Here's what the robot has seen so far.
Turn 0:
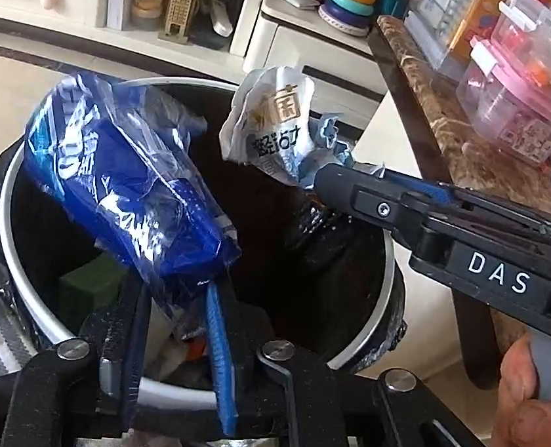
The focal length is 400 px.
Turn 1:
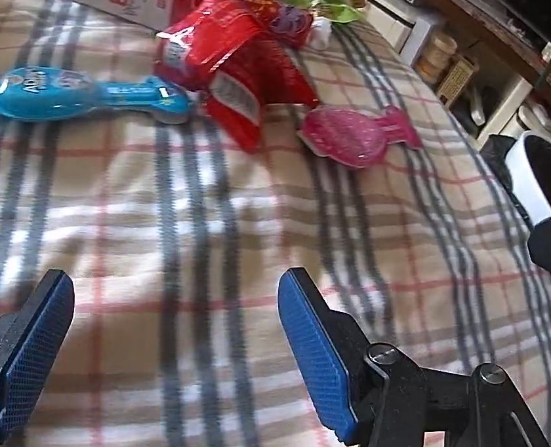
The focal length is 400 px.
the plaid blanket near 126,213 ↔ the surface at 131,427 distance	8 cm.
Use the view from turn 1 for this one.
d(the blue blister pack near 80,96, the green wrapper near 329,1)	25 cm.
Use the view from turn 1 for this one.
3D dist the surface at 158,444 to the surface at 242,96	15 cm.
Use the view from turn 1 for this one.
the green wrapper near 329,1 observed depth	32 cm.
